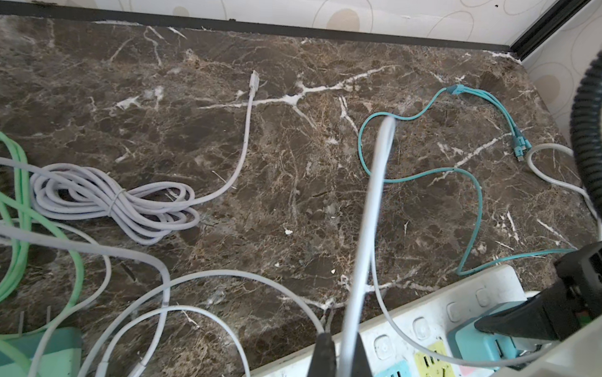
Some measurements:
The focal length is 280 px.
Q1. What's the camera's distance to pixel (532, 74), in cm? A rough figure will do.
A1. It's 55cm away.

Q2. Along the optical axis, what's the offset from pixel (413, 196) to pixel (453, 27), in cm? A rough figure will do.
A2. Looks like 15cm.

Q3. From the camera's point of view, is pixel (83, 178) or pixel (17, 73) farther away?
A3. Probably pixel (17, 73).

